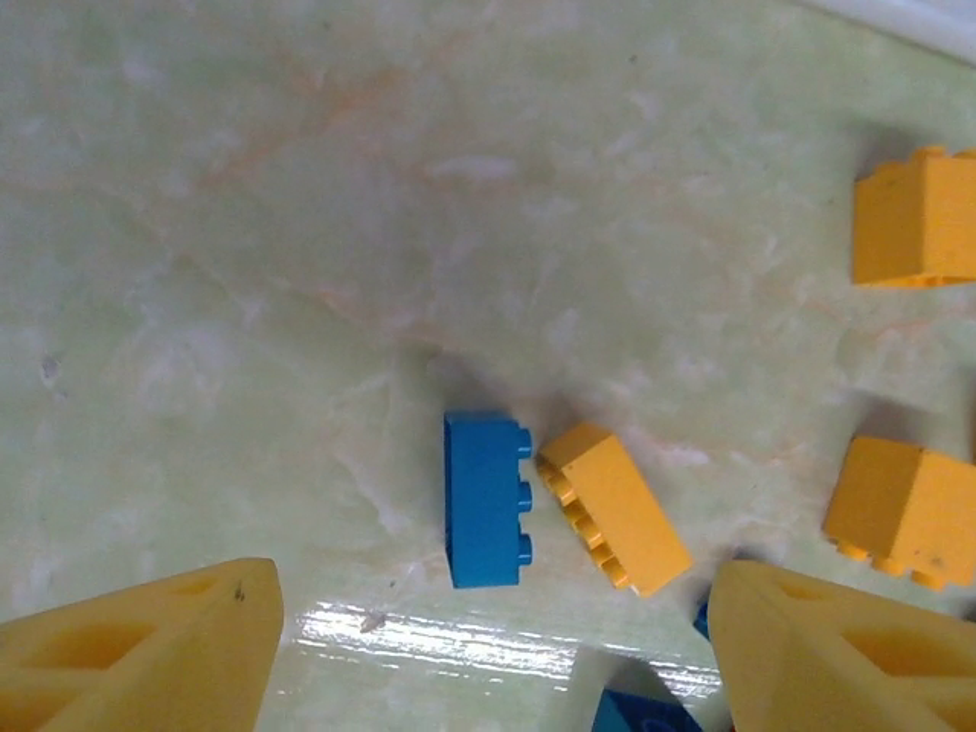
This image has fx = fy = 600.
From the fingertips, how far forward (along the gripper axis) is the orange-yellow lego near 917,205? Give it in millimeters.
128 millimeters
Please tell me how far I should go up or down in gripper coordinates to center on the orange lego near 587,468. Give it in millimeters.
down: 39 millimeters
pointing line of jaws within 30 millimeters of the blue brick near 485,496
no
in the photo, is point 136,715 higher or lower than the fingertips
lower
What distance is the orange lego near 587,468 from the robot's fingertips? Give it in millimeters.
85 millimeters
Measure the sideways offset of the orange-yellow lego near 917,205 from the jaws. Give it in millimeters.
right: 136 millimeters
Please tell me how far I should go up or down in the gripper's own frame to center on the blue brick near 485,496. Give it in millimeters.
down: 44 millimeters
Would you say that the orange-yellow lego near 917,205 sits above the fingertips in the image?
yes
